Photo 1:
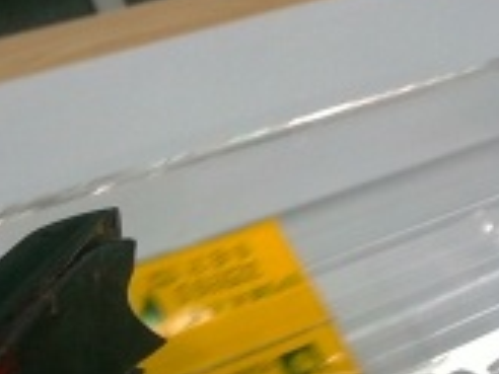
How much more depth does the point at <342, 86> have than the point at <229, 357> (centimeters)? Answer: 23.6
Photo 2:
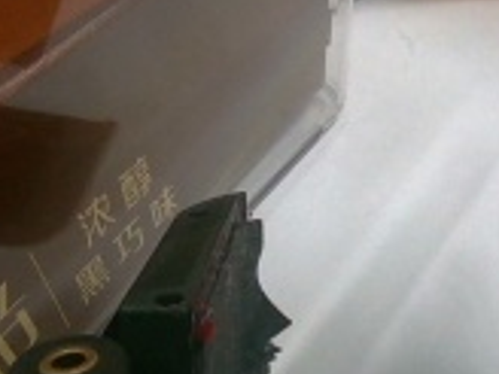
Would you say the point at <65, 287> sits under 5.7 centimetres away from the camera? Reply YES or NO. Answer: NO
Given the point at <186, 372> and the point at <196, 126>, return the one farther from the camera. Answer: point at <196, 126>
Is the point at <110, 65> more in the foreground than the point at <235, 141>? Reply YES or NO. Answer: YES
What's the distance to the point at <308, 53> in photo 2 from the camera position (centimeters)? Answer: 13.8
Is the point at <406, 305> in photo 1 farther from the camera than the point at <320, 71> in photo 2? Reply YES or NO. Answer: YES
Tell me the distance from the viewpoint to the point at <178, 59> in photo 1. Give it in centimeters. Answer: 37.7
